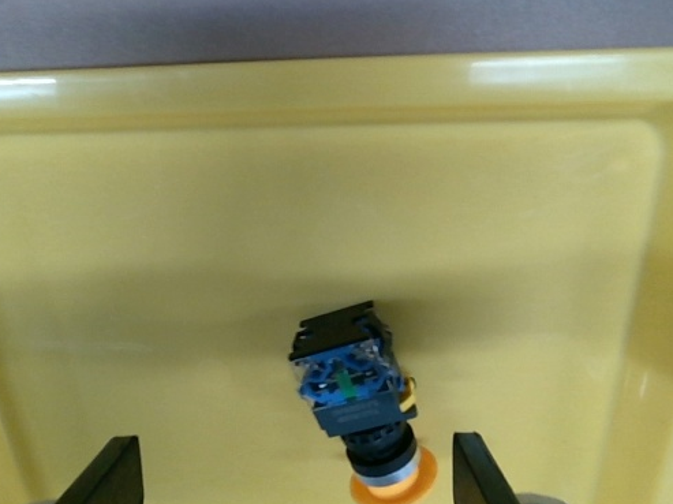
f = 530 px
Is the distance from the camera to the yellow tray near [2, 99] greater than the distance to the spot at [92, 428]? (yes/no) No.
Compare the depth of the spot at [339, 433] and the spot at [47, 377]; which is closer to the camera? That's the spot at [339, 433].
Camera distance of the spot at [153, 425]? The depth is 0.250 m.
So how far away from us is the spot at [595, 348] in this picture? Looks like 0.213 m.
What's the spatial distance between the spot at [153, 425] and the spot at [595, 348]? I'd say 0.200 m.
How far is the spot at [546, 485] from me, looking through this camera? 0.244 m or so.
